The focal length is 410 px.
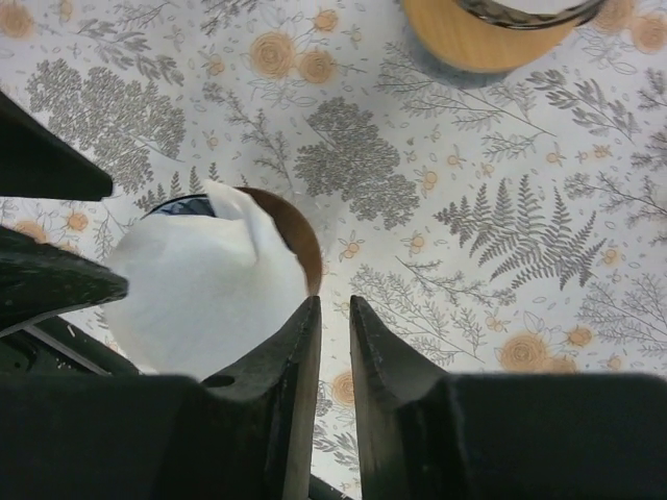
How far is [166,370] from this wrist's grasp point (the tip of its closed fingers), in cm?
9.2

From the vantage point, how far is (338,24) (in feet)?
1.157

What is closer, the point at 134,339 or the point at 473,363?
the point at 134,339

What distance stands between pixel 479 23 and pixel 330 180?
0.176m

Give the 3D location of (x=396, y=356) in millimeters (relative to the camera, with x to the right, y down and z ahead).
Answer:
(13, 22, 89)

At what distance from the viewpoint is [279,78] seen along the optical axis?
0.364 metres

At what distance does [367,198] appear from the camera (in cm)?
37.9

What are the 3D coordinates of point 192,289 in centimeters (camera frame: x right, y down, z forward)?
(-6.4, 1.5, 17.9)

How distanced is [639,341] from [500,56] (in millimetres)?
311

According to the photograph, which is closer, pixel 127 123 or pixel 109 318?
pixel 109 318

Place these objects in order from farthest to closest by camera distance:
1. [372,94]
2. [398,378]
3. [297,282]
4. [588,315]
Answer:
1. [588,315]
2. [372,94]
3. [297,282]
4. [398,378]

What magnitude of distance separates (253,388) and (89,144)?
407 mm

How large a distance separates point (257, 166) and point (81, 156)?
0.198 meters

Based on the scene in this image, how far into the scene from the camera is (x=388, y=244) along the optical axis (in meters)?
0.386

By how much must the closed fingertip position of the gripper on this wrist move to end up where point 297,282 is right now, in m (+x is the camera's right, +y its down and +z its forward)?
(-0.016, -0.007, 0.028)

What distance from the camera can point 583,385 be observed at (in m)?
0.032

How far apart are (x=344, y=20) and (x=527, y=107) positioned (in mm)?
178

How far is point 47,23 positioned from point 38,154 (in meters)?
0.286

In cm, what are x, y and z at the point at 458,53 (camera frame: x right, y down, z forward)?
(7.5, -12.6, 25.3)

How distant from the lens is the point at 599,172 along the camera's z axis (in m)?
0.362

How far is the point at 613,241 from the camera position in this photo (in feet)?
1.221

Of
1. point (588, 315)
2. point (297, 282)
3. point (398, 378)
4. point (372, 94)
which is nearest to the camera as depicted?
point (398, 378)

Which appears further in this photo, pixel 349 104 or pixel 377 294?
pixel 377 294

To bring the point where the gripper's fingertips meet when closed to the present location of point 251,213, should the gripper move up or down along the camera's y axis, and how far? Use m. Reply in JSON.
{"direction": "up", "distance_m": 0.036}

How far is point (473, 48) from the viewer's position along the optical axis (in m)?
0.252

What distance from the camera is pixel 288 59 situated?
1.184 ft

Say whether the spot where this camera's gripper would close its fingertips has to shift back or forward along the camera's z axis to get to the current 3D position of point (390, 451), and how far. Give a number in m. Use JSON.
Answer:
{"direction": "back", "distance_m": 0.093}
